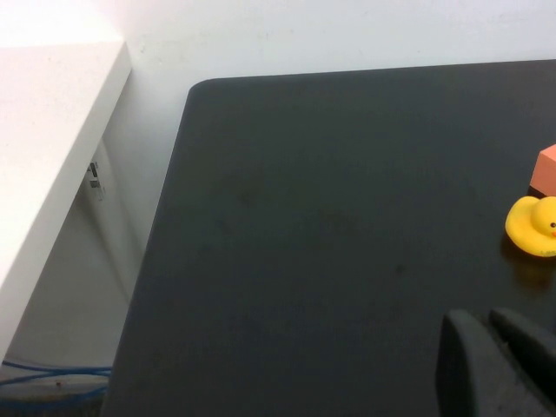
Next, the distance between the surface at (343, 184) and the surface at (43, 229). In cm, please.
I get 27.6cm.

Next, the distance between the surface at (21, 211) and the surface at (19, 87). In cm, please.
I get 26.0cm.

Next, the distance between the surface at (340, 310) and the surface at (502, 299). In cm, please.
I get 12.3cm.

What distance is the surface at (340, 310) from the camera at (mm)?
The depth is 406mm.

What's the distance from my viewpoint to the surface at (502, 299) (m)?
0.406m.

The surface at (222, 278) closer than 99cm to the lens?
Yes.

